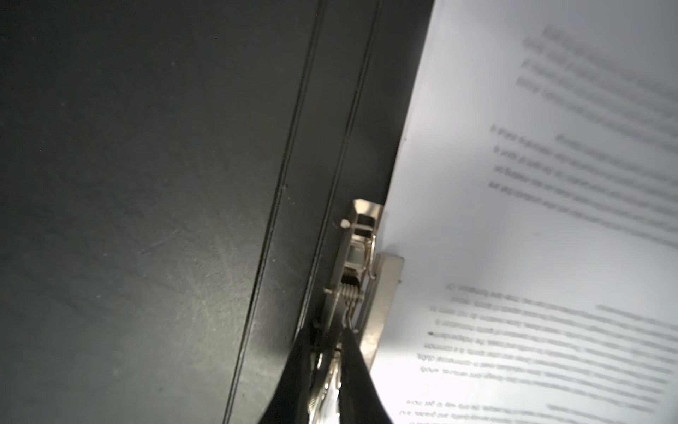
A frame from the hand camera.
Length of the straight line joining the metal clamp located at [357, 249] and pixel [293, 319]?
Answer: about 4.1 cm
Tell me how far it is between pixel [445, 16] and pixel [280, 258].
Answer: about 10.7 cm
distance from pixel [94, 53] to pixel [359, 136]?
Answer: about 9.4 cm
